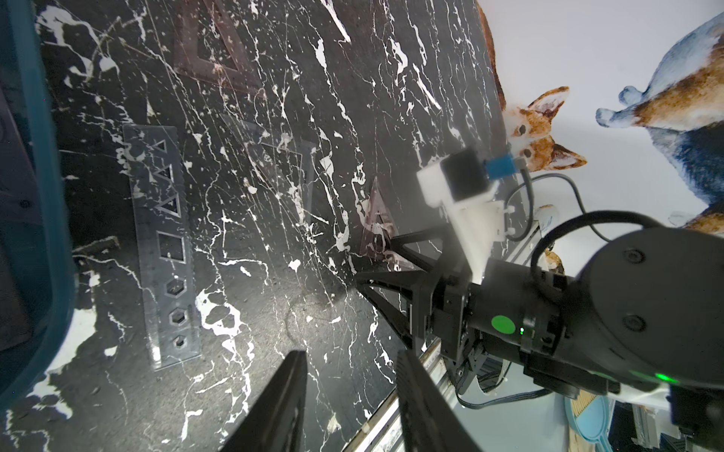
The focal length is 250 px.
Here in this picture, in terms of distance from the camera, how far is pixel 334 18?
0.278 meters

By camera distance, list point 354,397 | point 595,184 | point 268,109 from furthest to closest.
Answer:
point 595,184 > point 354,397 > point 268,109

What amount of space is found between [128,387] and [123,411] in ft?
0.047

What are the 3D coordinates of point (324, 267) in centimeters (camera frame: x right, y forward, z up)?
(-2.9, 25.3, -4.4)

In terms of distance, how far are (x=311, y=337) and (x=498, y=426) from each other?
39.7 centimetres

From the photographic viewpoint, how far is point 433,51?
379mm

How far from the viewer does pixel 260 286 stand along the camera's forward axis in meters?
0.217

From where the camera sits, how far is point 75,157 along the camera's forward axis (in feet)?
0.515

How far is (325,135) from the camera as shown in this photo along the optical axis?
263mm

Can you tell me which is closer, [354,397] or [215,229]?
[215,229]

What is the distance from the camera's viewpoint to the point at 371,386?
27.9 centimetres

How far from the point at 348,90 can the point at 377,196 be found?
0.380ft

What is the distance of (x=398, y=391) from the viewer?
0.312 feet

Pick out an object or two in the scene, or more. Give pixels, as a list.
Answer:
- clear straight ruler [164, 250]
- clear triangular ruler [282, 164]

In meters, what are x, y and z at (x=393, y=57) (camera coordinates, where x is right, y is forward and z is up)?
(0.051, 0.327, 0.198)

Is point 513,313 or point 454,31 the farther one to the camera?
point 454,31

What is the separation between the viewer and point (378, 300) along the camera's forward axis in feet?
0.858

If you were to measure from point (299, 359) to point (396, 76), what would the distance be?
336 mm
